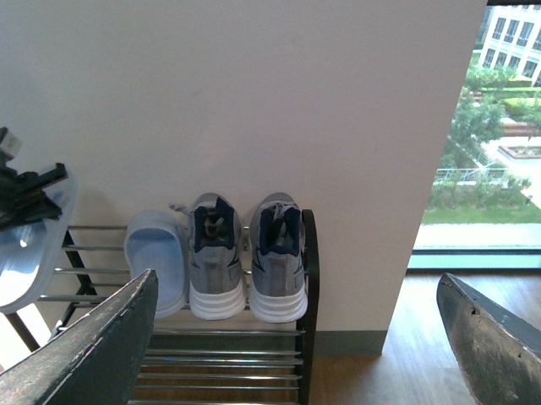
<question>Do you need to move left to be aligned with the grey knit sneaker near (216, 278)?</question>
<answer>Yes.</answer>
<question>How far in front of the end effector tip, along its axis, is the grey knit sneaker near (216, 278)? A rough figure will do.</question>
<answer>31 centimeters.</answer>
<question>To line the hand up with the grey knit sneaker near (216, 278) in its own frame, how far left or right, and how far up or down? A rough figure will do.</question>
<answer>9 centimeters to the left, 28 centimeters down.</answer>
